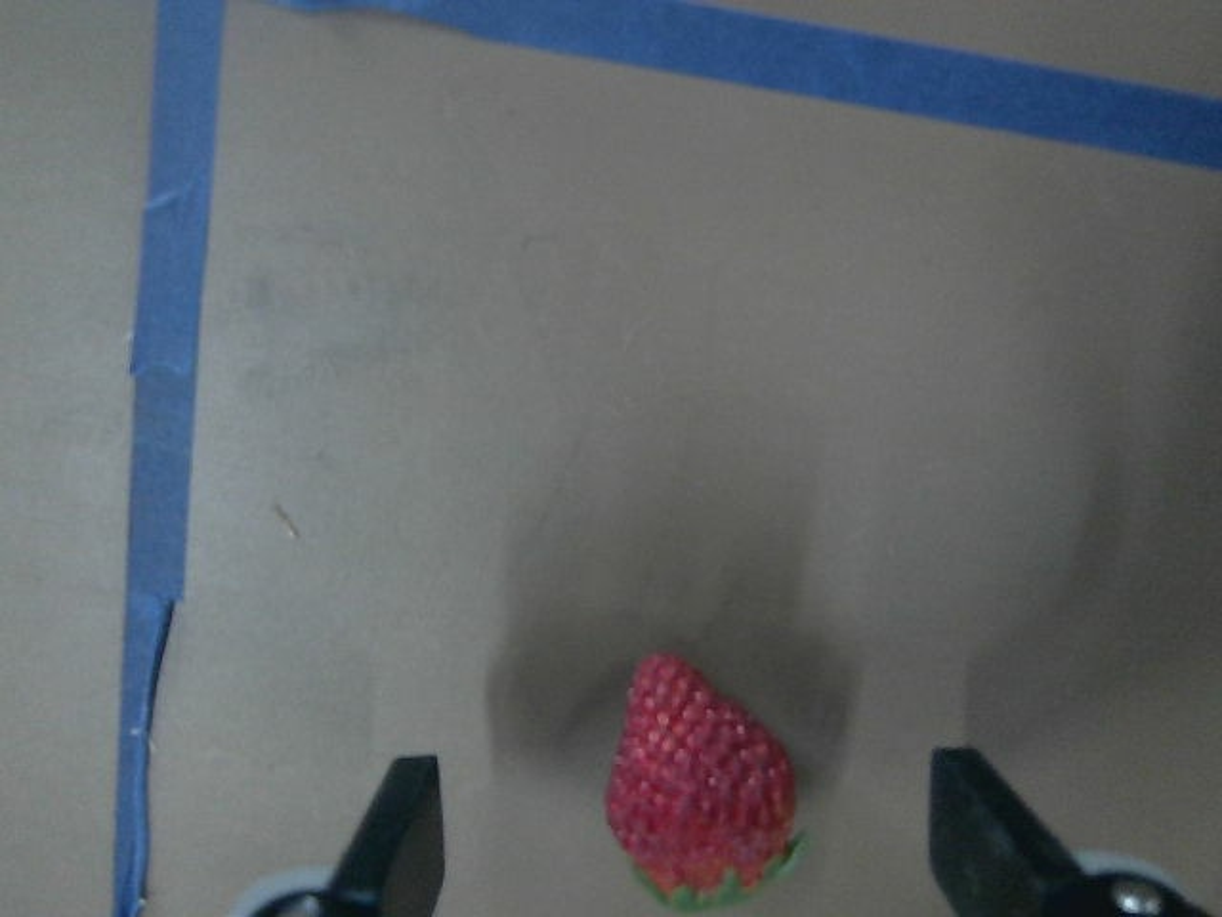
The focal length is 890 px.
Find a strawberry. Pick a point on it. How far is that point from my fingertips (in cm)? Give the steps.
Where the fingertips would meet: pixel (681, 780), depth ≈ 16.0 cm
Strawberry: pixel (701, 778), depth ≈ 13.7 cm
Ahead = object depth − fingertip depth = 13.7 − 16.0 = -2.3 cm
Right of the fingertips ≈ 0.1 cm
Down from the fingertips ≈ -0.9 cm
Distance = √(ahead² + right² + down²) = √((-2.3)² + 0.1² + (-0.9)²) = 2.5 cm
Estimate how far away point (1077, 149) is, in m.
0.134
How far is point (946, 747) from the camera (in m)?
0.160
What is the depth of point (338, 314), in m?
0.142
